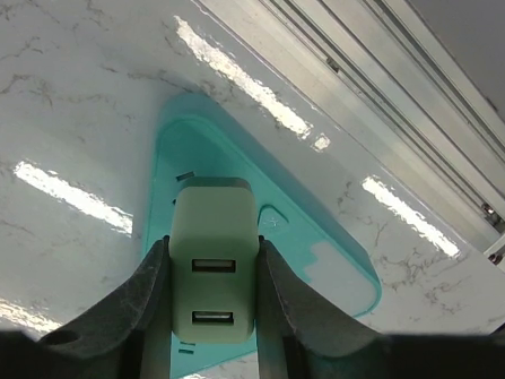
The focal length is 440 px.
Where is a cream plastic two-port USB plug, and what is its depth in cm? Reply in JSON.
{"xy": [214, 263], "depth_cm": 13.0}
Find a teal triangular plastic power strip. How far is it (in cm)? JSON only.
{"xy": [314, 256], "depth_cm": 25.1}
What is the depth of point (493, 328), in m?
0.332
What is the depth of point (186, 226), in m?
0.133
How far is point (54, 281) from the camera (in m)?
0.229
